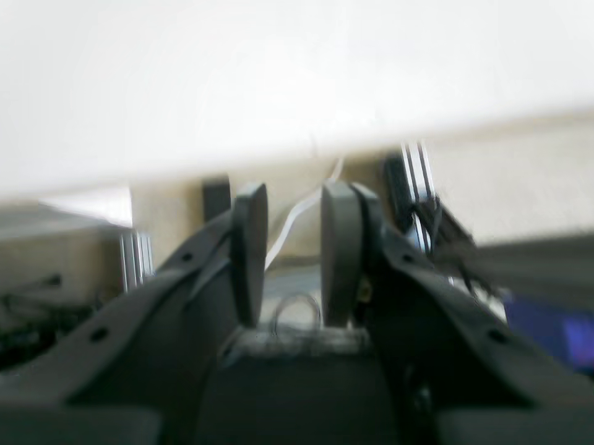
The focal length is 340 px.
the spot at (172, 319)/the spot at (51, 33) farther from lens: The spot at (51, 33).
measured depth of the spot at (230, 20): 19.2 centimeters.
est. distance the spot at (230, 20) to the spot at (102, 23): 8.4 centimeters.
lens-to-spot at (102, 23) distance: 20.9 centimeters.
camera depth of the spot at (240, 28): 19.0 centimeters.
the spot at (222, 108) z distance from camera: 18.8 centimeters.
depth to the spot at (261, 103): 18.4 centimeters.
